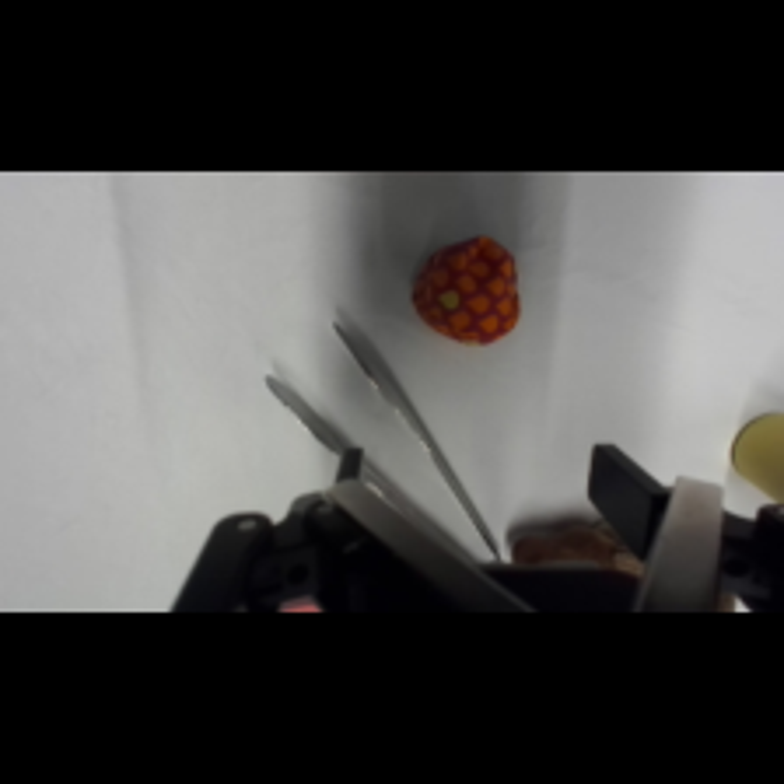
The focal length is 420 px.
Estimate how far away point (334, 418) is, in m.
0.32
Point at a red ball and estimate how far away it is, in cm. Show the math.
Position in the image: (467, 292)
Edge pixels: (414, 292), (516, 292)
Span in the image = 516 - 414 = 102 px
True span ≈ 6.1 cm
Distance from the camera = focal length * true span / span in the image = 420 * 6.1 / 102 = 25.1 cm
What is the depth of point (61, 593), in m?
0.34
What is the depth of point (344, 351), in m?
0.30
